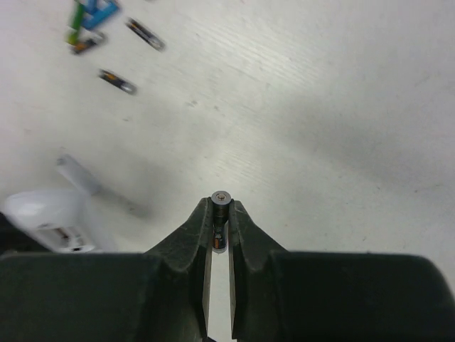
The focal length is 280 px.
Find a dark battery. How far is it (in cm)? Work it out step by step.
Pixel: (136, 28)
Edge pixels: (128, 21), (163, 48)
Span in the image = √((163 - 128)² + (48 - 21)²) = 44 px
Physical span ≈ 4.3 cm
Depth = focal length × physical span / span in the image = 280 × 4.3 / 44 = 27.4 cm
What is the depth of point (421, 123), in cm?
24.9
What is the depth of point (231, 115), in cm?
28.7
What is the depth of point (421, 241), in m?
0.28
